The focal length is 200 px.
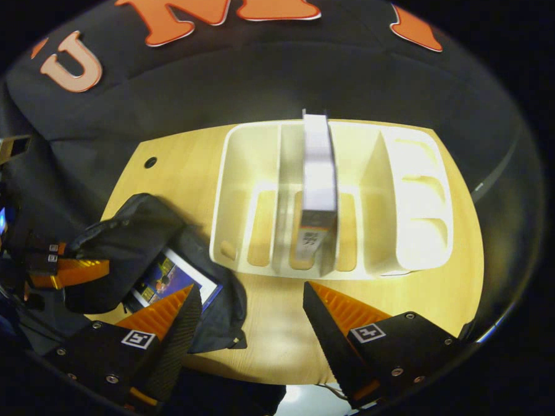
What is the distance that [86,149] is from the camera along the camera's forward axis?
1.886 feet

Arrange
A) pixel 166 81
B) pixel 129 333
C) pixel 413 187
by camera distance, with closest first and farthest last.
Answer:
pixel 129 333
pixel 413 187
pixel 166 81

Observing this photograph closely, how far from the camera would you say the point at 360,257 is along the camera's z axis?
0.350 metres

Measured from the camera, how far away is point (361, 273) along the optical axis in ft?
1.090

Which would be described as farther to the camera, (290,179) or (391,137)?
(290,179)

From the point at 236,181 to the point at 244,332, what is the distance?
31.9 centimetres

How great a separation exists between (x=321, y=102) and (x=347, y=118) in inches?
4.20

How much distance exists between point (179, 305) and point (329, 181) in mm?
160

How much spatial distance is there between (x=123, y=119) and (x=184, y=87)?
0.987 feet

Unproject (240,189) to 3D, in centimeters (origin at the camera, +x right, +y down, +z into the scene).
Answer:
(-7.0, -4.1, 37.5)

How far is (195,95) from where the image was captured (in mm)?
429

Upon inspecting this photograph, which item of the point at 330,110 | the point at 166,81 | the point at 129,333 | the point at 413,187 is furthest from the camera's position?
the point at 330,110

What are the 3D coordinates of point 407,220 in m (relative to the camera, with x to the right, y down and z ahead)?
(0.185, 0.019, 0.238)

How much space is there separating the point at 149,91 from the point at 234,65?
266 millimetres

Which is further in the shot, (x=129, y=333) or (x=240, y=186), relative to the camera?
(x=240, y=186)

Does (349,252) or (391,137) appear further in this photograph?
(349,252)

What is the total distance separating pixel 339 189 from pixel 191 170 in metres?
0.403

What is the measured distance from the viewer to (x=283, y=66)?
0.341 meters

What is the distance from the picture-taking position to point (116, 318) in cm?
33.3

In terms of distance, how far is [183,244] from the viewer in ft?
1.229

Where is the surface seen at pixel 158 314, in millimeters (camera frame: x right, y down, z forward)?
(-65, 71, 85)

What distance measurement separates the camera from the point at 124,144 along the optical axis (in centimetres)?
61.2

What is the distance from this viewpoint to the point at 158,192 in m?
0.508
